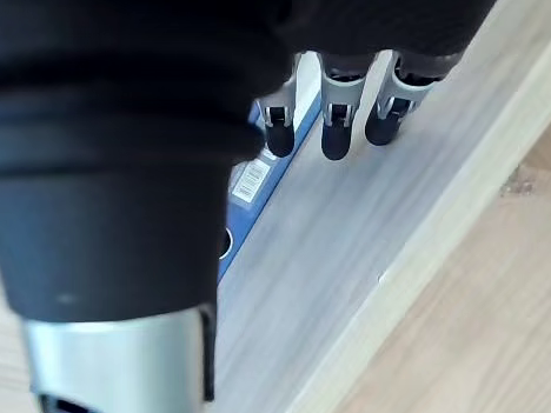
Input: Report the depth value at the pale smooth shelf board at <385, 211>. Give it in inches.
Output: 6.0in
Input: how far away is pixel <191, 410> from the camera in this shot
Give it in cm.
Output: 6.6cm
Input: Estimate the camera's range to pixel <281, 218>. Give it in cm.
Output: 21.4cm
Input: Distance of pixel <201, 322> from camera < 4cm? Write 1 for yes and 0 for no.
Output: 0
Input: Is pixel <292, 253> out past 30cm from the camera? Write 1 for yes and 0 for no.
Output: 0
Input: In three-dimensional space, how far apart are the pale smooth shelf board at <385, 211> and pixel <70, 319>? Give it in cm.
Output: 12.6cm
